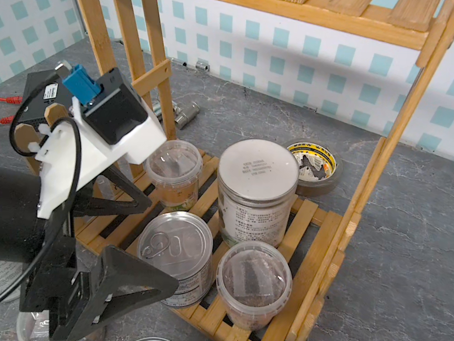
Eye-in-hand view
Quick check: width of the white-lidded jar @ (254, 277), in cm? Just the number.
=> 6.8
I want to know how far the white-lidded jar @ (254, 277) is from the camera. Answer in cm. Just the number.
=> 28.9
